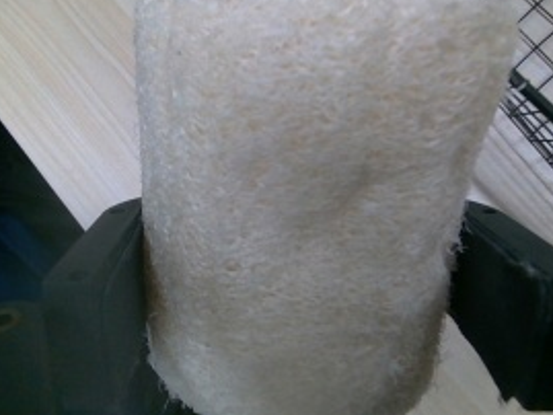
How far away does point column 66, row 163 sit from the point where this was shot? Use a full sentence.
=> The camera sees point column 66, row 163 at a depth of 0.265 m.
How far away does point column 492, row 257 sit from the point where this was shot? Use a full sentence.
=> The camera sees point column 492, row 257 at a depth of 0.080 m.
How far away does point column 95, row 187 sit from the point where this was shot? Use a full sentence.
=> The camera sees point column 95, row 187 at a depth of 0.261 m.
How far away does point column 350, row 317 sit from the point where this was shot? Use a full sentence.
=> The camera sees point column 350, row 317 at a depth of 0.073 m.
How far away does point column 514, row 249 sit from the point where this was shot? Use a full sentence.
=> The camera sees point column 514, row 249 at a depth of 0.077 m.
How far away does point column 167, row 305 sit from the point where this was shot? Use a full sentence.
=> The camera sees point column 167, row 305 at a depth of 0.080 m.
